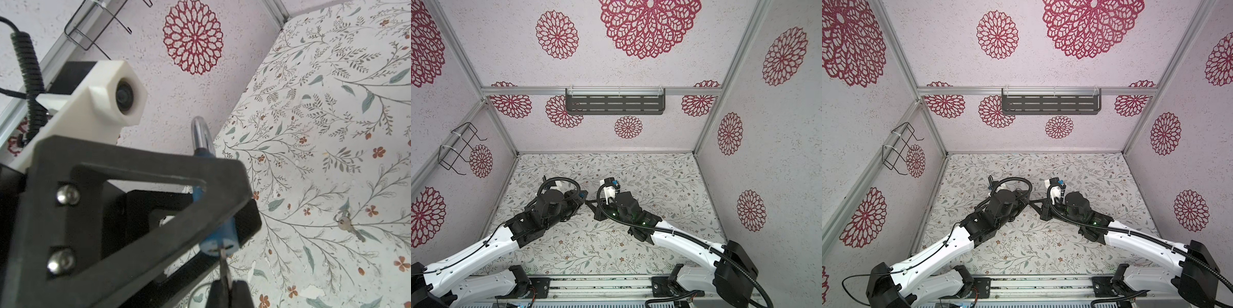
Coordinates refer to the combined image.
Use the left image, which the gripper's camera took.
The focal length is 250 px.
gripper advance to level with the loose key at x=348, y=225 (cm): 18
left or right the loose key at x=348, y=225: right
